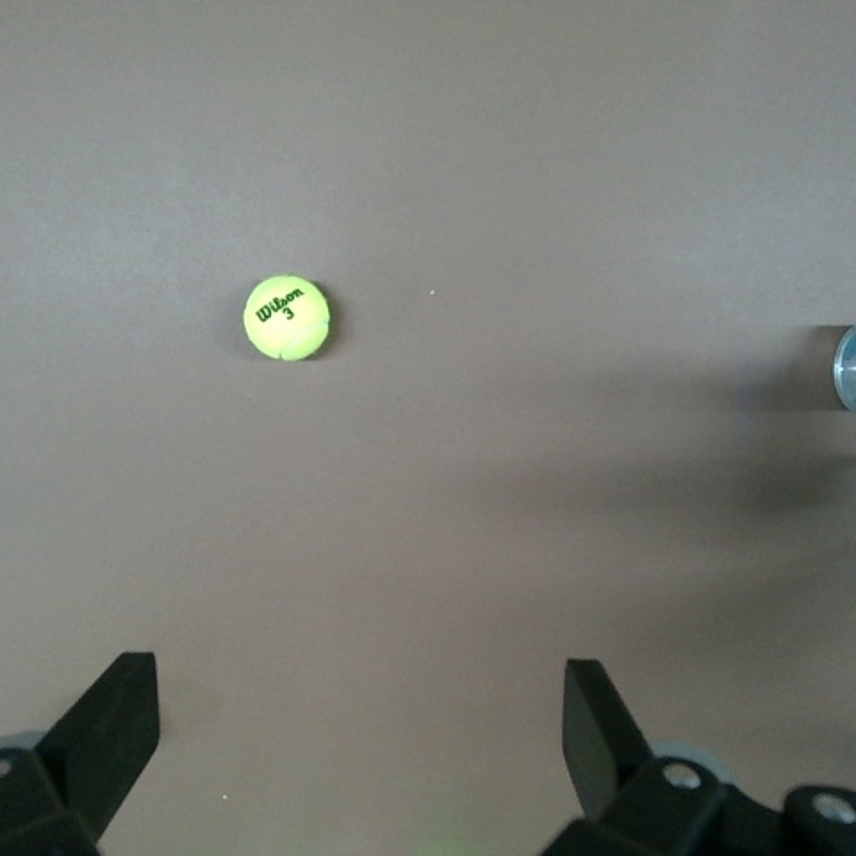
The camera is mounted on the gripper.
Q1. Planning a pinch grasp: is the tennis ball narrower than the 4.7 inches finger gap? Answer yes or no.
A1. yes

